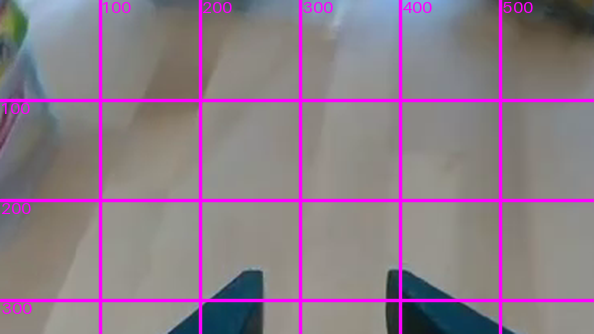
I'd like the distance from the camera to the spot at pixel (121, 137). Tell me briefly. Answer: Approximately 15.0 inches.
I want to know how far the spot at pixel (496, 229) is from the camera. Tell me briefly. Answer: That's 13.4 inches.
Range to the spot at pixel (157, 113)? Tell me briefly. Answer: The depth is 15.6 inches.
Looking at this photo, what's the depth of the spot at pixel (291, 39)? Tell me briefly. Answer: 17.5 inches.
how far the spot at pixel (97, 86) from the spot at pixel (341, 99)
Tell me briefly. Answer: Somewhere around 7.6 inches.
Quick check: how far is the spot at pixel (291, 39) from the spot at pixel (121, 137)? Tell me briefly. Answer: My estimate is 6.4 inches.
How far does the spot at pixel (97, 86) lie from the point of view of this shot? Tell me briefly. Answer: 16.2 inches or so.
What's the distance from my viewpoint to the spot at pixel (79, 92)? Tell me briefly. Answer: The camera is 16.0 inches from the spot at pixel (79, 92).
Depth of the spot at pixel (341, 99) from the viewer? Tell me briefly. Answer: The depth is 16.0 inches.
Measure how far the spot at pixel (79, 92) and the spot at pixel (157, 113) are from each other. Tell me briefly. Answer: 2.7 inches or so.
